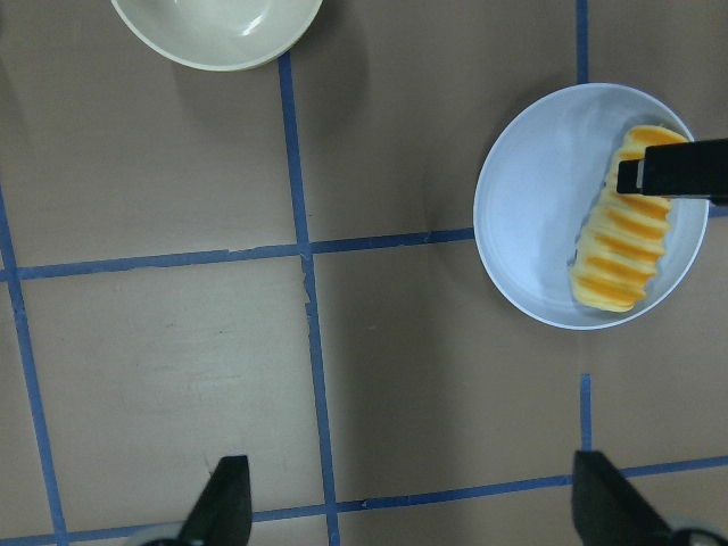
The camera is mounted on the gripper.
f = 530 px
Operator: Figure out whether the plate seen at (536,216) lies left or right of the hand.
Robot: Going by the photo, right.
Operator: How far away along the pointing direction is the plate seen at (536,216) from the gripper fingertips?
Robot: 30.2 cm.
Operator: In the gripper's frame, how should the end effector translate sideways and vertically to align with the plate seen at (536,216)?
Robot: It's 13.0 cm right and 7.4 cm up.
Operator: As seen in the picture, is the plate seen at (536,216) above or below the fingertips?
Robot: The plate seen at (536,216) appears above the fingertips in the picture.
